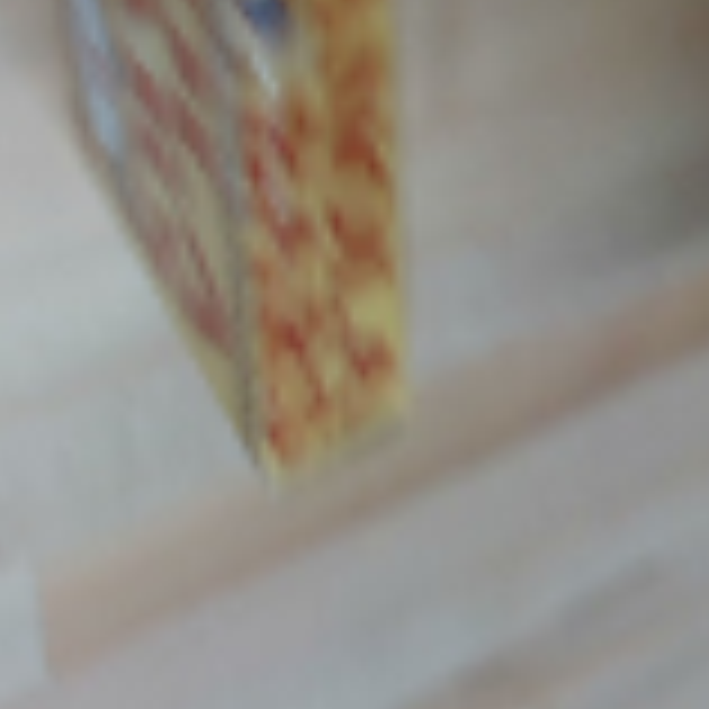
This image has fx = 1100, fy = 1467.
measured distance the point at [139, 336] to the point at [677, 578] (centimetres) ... 29
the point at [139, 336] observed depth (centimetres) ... 34
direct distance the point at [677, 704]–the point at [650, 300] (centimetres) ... 18
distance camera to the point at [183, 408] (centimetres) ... 36
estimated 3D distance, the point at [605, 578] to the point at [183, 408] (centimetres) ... 23
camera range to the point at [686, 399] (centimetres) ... 48
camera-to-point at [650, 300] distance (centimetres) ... 45
